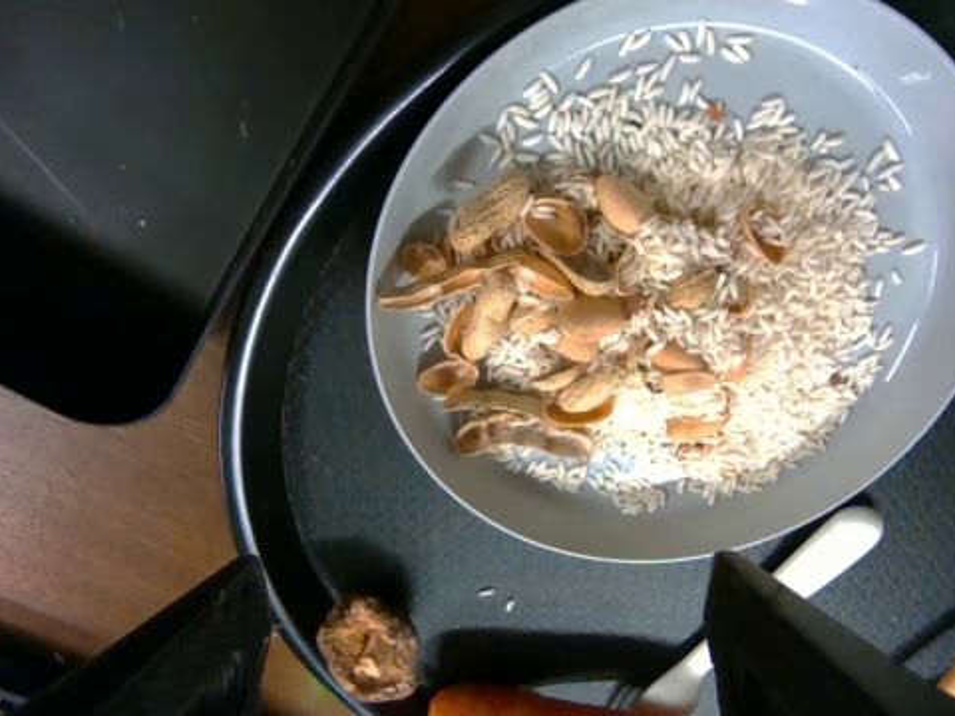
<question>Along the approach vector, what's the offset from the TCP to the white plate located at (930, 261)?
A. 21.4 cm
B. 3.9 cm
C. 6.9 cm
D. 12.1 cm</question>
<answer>D. 12.1 cm</answer>
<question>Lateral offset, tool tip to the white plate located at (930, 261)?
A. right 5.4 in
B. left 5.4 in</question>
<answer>A. right 5.4 in</answer>
